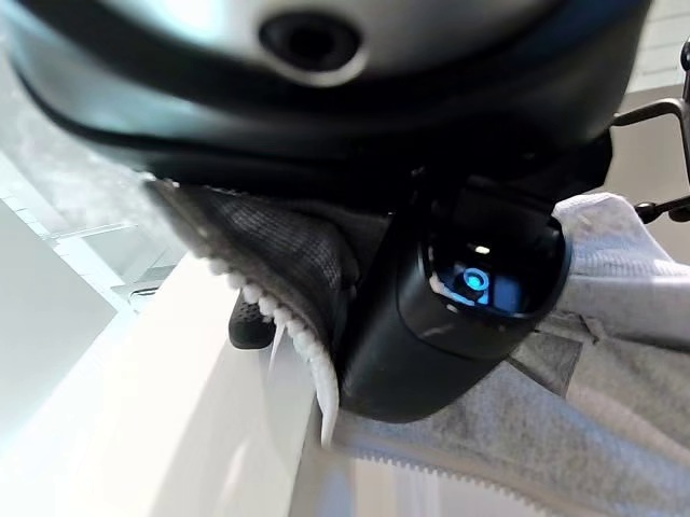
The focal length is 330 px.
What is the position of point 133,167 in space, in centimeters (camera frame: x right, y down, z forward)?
(-4.1, -1.9, 6.0)

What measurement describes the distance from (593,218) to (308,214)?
0.132m

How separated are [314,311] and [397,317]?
21mm

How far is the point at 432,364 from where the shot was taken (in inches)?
2.64

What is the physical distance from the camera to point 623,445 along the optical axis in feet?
0.382

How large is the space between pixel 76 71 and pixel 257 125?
2.5cm

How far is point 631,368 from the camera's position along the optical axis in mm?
123

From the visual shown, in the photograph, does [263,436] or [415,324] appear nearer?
[415,324]

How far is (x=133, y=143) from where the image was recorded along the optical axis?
0.054 metres

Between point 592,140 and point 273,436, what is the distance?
0.148 metres

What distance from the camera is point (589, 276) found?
0.128 m

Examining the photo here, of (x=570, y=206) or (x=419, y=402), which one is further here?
(x=570, y=206)

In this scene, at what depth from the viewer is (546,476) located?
0.379 feet

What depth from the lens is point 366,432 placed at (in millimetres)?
106

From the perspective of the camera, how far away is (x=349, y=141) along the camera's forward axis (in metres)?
0.052

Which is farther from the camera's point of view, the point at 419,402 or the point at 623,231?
the point at 623,231

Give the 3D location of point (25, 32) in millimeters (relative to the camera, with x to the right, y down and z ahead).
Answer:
(-44, -31, 41)
